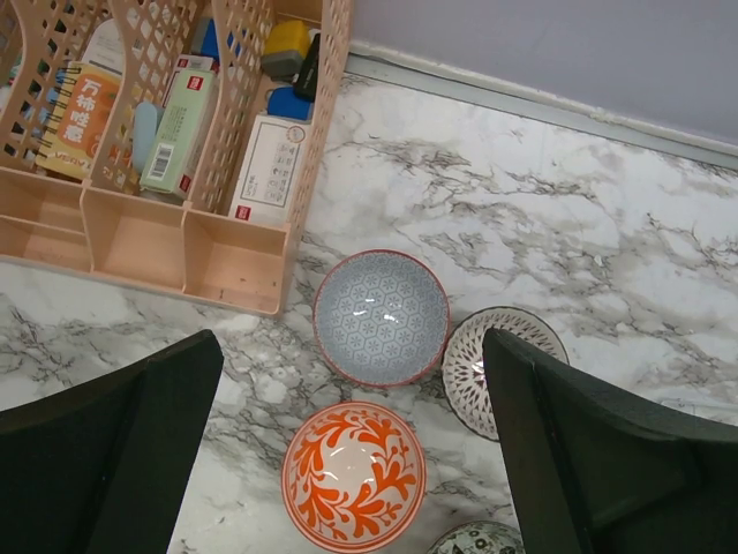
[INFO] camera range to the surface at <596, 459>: 0.076 m
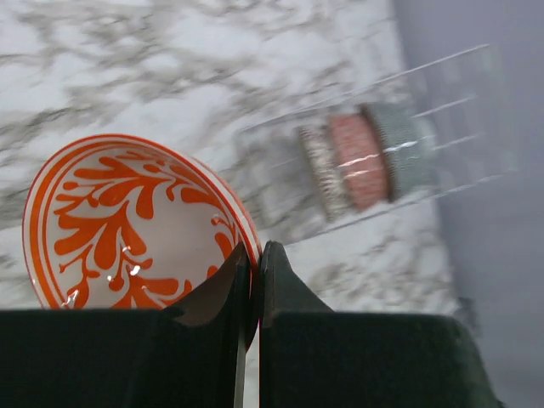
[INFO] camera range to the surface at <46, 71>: 0.295 m
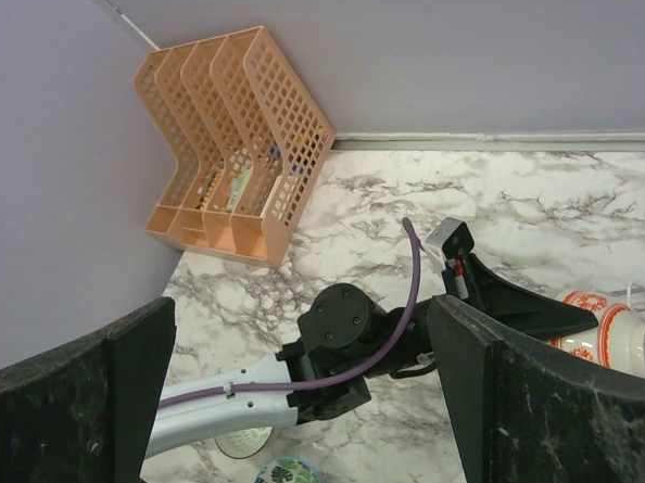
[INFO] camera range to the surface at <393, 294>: 0.667 m
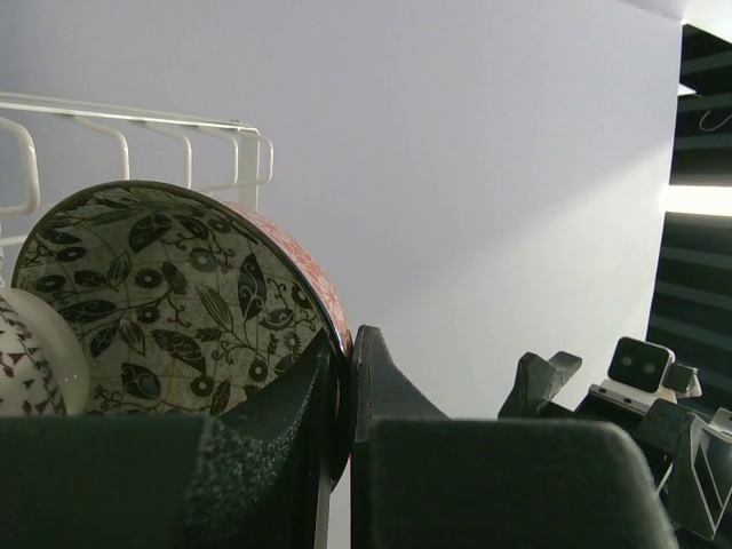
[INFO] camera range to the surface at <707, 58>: 1.693 m
